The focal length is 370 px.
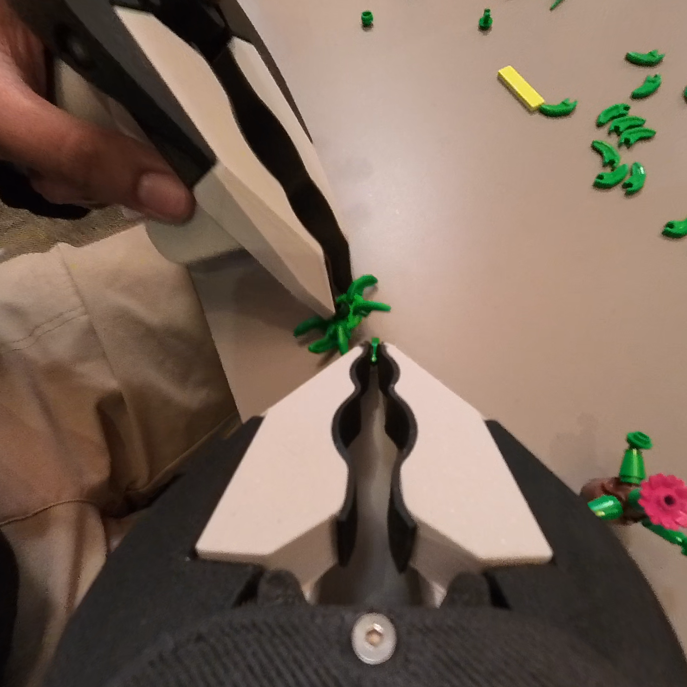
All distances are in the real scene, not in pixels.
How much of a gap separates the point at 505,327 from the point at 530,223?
57mm

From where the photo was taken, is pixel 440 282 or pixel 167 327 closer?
pixel 440 282

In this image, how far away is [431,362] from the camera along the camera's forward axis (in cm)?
15.7

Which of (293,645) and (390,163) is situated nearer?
(293,645)

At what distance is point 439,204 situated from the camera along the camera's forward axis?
0.189 m

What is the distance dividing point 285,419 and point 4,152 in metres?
0.129

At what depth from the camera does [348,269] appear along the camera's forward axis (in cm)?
16.3

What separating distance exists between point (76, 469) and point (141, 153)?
197mm

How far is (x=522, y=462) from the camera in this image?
0.252 ft

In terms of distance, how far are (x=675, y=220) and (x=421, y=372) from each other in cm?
15.2

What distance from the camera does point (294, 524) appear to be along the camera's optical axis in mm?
67

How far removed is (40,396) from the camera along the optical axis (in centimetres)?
24.6

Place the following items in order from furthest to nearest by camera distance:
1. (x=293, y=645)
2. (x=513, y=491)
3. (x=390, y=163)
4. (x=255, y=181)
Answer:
(x=390, y=163), (x=255, y=181), (x=513, y=491), (x=293, y=645)

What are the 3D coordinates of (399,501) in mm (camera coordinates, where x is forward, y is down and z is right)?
(70, 31, 11)

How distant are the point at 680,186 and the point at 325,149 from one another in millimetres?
177

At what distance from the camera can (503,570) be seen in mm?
56

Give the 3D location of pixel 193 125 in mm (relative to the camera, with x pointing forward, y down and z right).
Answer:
(117, -61, -41)

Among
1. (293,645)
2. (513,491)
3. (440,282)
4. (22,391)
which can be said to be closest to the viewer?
(293,645)

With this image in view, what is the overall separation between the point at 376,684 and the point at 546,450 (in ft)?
0.398

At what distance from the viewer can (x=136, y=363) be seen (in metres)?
0.265

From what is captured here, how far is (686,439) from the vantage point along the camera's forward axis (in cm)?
13.0

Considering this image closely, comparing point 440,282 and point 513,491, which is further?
point 440,282

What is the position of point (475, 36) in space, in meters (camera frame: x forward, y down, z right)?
(0.232, -0.178, 0.079)
